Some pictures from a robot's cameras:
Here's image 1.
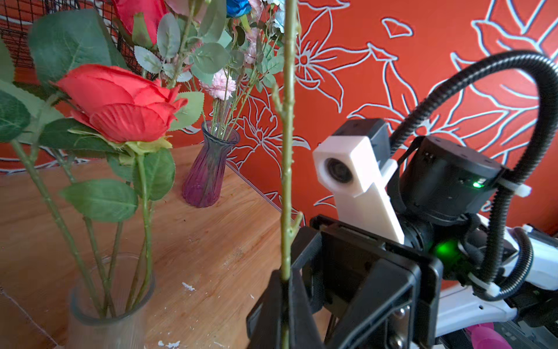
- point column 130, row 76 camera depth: 15cm.
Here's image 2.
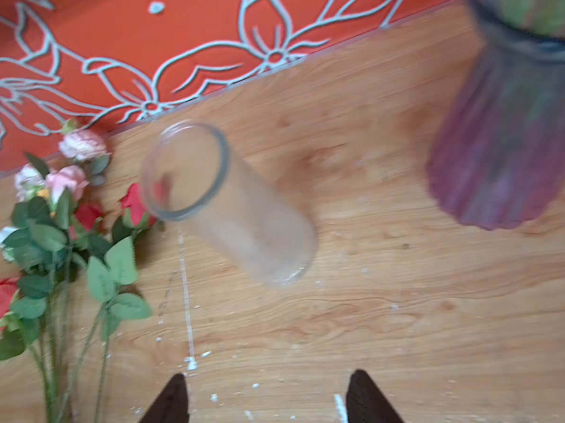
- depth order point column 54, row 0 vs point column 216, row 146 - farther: Point column 54, row 0.
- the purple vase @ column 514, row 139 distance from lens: 21cm.
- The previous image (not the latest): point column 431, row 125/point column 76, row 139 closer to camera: Point column 76, row 139.
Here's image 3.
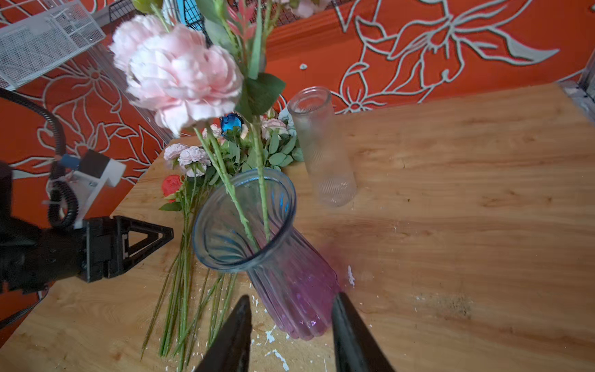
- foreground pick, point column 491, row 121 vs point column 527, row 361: Point column 527, row 361.
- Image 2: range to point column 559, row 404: 26cm.
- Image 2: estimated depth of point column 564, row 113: 18cm.
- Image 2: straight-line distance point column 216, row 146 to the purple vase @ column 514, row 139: 19cm.
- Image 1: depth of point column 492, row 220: 16cm.
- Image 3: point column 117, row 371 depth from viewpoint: 39cm.
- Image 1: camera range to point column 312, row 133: 68cm.
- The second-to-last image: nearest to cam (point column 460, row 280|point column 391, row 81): Point column 460, row 280.
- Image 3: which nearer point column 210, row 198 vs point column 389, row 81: Point column 210, row 198.
